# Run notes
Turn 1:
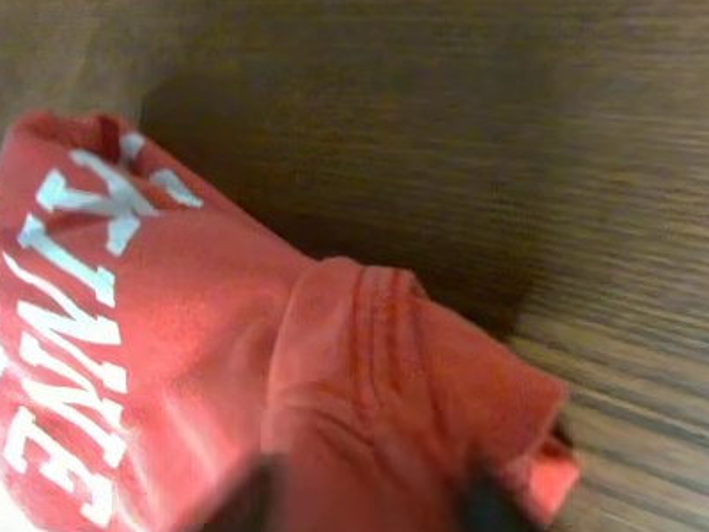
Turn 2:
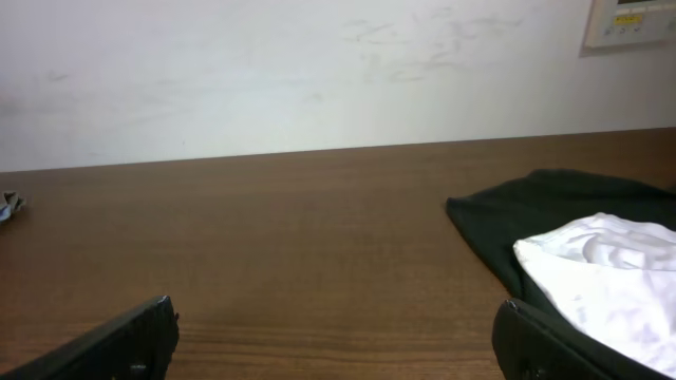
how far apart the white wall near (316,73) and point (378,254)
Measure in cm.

34.0 centimetres

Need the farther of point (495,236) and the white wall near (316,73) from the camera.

The white wall near (316,73)

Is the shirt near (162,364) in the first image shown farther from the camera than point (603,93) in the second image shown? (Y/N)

N

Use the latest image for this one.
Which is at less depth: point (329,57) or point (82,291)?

Point (82,291)

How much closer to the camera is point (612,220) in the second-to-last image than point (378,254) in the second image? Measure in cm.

24.4 centimetres

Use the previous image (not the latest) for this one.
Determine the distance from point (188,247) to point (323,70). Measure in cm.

6.4 centimetres

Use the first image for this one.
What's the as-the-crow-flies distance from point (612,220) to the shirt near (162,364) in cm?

10.8 centimetres

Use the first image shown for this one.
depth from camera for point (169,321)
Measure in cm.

13.4 centimetres

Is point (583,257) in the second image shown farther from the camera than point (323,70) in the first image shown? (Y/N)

Y

